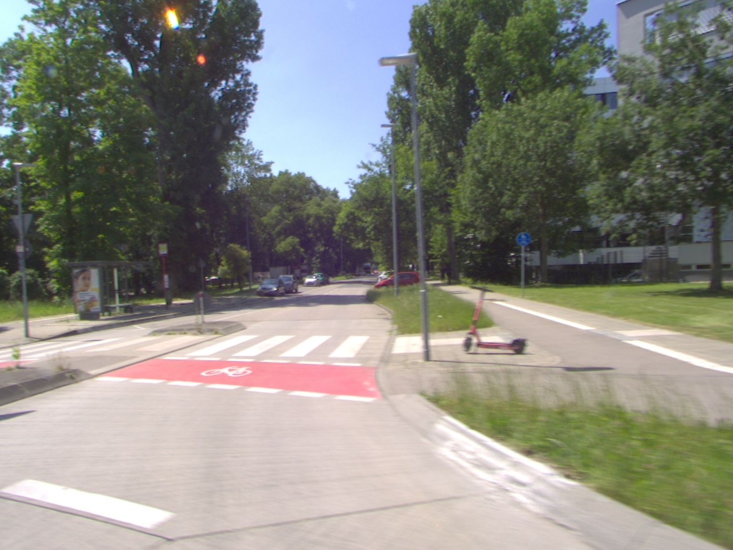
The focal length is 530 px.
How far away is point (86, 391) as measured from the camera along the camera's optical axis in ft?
23.5

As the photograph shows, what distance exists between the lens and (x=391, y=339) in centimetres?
1340

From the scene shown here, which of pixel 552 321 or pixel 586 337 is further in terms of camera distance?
pixel 552 321

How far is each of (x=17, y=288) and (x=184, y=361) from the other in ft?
83.7

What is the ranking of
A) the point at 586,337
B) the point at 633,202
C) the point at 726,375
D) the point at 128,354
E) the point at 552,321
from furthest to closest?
the point at 633,202, the point at 552,321, the point at 586,337, the point at 128,354, the point at 726,375

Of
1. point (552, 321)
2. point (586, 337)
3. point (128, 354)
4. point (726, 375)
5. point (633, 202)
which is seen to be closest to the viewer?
point (726, 375)

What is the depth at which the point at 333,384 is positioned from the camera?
25.5ft

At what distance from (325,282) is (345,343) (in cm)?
6602

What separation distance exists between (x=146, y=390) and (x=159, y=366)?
2.09 metres

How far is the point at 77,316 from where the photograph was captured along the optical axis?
2115 centimetres

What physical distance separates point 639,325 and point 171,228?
33819 millimetres

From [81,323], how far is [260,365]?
13.5 metres

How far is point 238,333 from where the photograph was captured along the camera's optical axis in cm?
1503

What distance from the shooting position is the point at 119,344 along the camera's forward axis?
12685 millimetres

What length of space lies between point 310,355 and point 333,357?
1.95 feet

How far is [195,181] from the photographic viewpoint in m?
39.7

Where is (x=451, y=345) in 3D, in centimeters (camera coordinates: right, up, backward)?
(177, -144, -1143)

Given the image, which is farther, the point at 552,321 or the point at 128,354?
the point at 552,321

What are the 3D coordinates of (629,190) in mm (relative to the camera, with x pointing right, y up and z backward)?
(10025, 3090, -21641)

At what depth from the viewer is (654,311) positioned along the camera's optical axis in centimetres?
1594

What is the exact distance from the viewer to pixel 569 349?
33.7ft

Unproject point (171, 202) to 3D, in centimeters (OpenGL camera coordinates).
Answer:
(-1498, 538, -3963)

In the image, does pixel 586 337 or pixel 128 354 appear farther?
pixel 586 337
